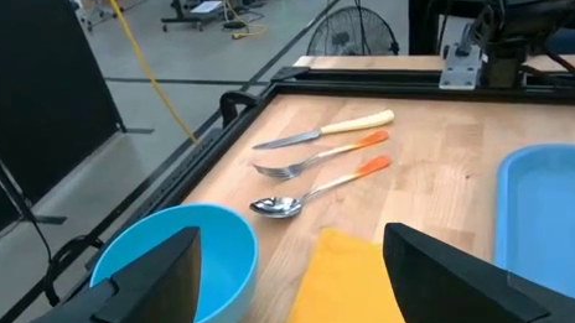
is the blue bowl at pixel (228, 239) right of my fingertips?
no
Horizontally in the photo, is the path from the blue tray at pixel (569, 245) to the blue bowl at pixel (228, 239) to the right or to the left?
left
With a forward move of 370 millimeters, do the fingertips end up short of where they'd be level with the blue tray at pixel (569, 245)?
no
